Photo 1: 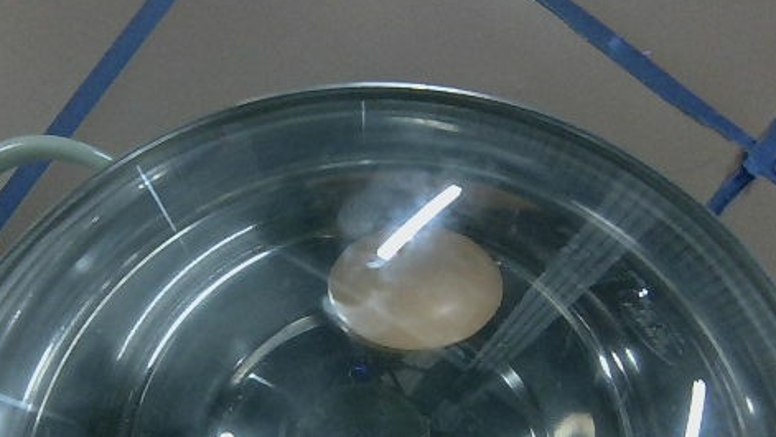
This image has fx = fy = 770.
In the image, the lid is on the left.
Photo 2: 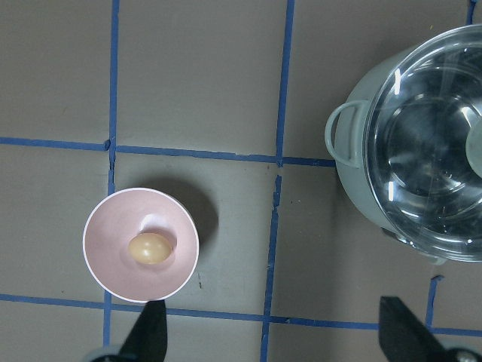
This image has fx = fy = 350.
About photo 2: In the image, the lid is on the right.
